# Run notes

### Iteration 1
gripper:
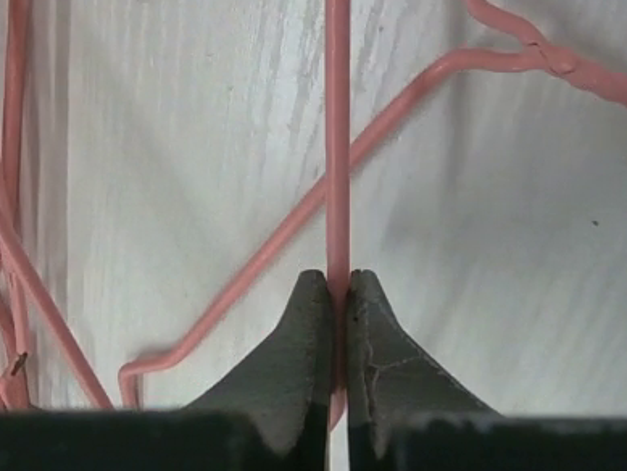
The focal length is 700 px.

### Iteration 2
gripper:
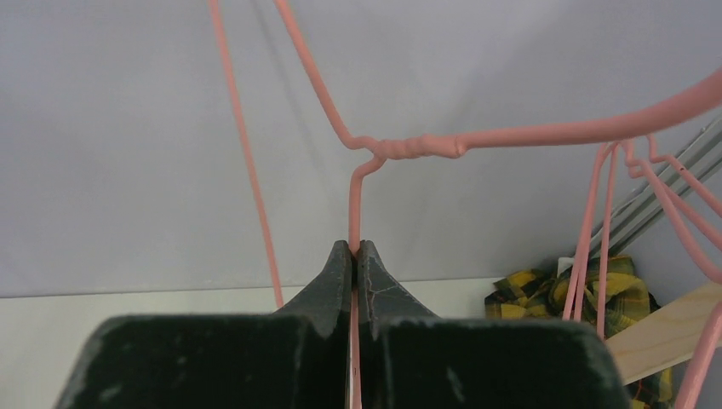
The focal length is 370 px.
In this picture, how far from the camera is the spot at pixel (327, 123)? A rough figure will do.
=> 379 mm
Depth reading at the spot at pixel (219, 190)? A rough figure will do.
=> 429 mm
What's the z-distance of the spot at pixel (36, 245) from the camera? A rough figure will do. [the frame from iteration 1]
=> 217 mm
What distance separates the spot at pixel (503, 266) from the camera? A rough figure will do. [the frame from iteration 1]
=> 162 mm
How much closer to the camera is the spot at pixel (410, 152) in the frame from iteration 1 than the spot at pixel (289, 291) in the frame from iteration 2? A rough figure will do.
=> 441 mm
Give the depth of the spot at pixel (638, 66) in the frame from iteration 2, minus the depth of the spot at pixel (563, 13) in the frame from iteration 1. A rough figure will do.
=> 243 mm
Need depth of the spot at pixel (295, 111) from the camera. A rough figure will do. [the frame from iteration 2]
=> 364 mm
